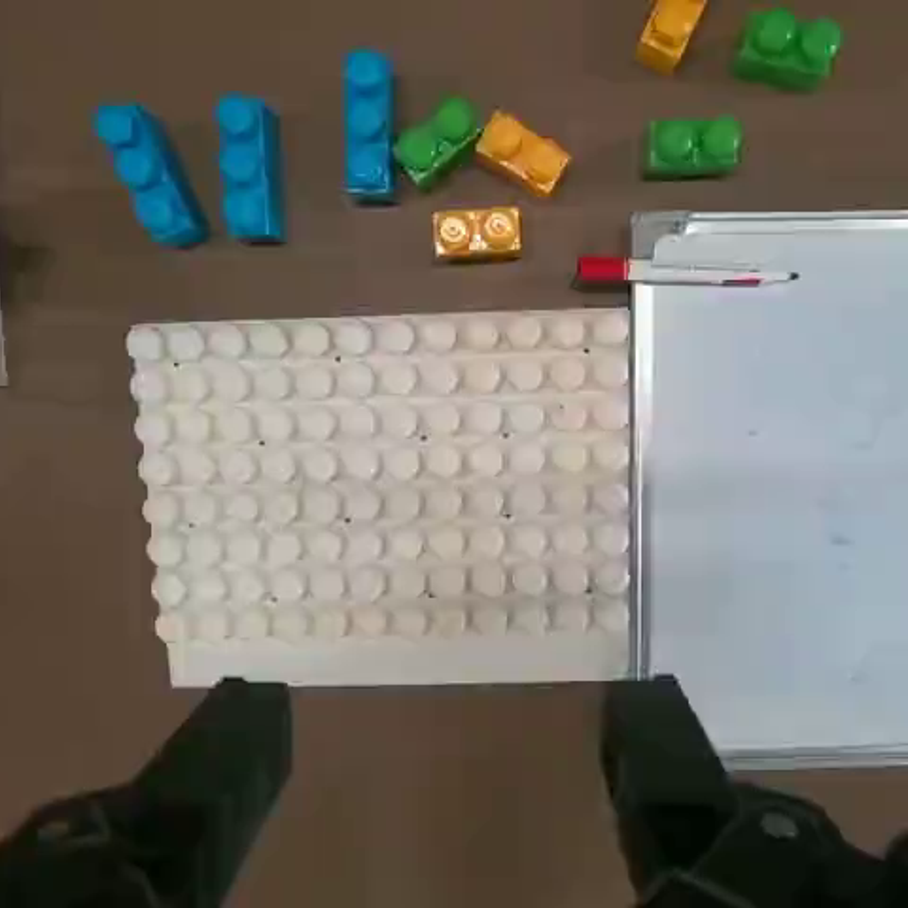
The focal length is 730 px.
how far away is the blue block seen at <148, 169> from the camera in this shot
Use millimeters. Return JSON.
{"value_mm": 512}

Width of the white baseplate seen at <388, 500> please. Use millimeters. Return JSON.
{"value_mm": 373}

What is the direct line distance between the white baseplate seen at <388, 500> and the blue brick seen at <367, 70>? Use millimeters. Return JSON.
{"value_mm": 305}

